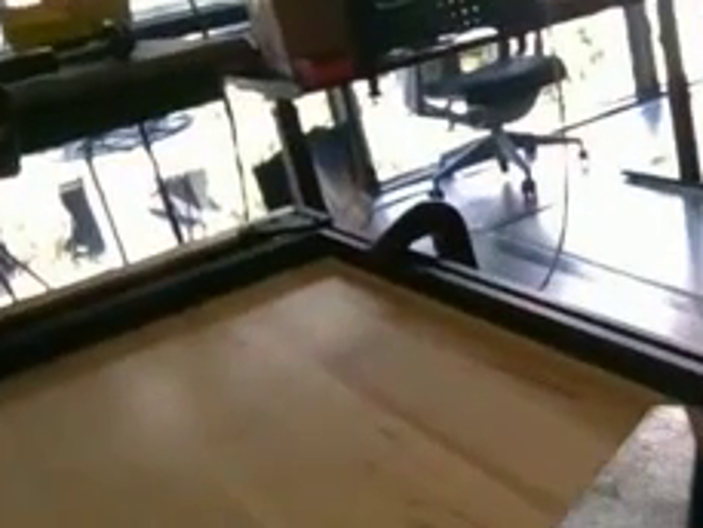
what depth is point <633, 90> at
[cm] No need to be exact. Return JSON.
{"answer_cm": 460}

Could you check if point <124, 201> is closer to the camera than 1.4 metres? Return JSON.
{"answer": false}

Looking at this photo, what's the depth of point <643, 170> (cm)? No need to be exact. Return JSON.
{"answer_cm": 367}

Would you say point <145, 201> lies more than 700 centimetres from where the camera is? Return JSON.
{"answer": false}

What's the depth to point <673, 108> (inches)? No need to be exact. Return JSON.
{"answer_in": 136}

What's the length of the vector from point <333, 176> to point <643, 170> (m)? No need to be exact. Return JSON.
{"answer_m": 1.15}

